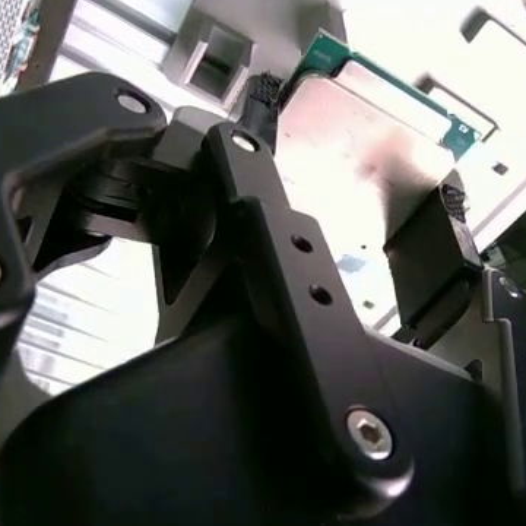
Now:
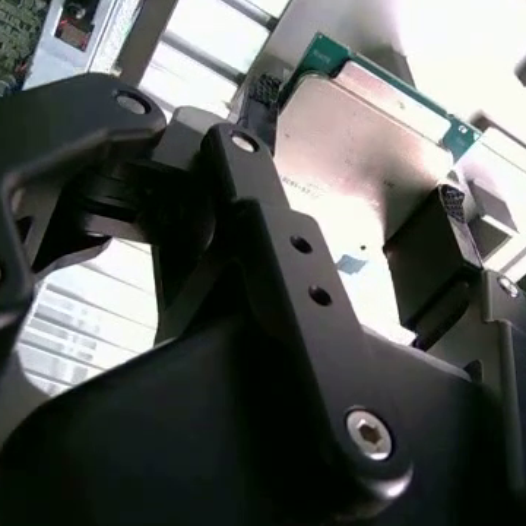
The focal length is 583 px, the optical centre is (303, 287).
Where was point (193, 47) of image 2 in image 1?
[116, 1]
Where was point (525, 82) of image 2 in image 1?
[469, 38]
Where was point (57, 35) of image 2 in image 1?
out of view
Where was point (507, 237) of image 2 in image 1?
hidden
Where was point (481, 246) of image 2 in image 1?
hidden
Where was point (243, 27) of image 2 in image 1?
out of view
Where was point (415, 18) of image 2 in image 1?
out of view
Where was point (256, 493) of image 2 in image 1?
on the gripper
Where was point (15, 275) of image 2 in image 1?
on the gripper
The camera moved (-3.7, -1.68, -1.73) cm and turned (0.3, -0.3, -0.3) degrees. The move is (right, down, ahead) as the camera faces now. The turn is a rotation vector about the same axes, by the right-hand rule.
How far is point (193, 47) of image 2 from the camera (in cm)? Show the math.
Match in image 1: (116, 1)
Lens distortion: small
With the camera's turn undone = (116, 1) rotated by (-0.3, 0.3, 0.3) degrees = (121, 4)
Shift in x = 121 - 193 = -72 px
Pixels from centre = 121 - 303 = -182 px
Depth = (focal length * move right - pixels from centre * move ahead) / shift = (583 * (-3.7) - (-182) * (-1.73)) / (-72) = (-2157.1 - 314.86) / (-72) = -2471.96 / (-72) = 34.3 cm
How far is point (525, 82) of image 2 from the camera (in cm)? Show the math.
Match in image 1: (469, 38)
Lens distortion: small
With the camera's turn undone = (469, 38) rotated by (-0.3, 0.3, 0.3) degrees = (473, 42)
Shift in x = 473 - 525 = -52 px
Pixels from centre = 473 - 303 = 170 px
Depth = (focal length * move right - pixels from centre * move ahead) / shift = (583 * (-3.7) - 170 * (-1.73)) / (-52) = (-2157.1 - (-294.1)) / (-52) = -1863 / (-52) = 35.8 cm
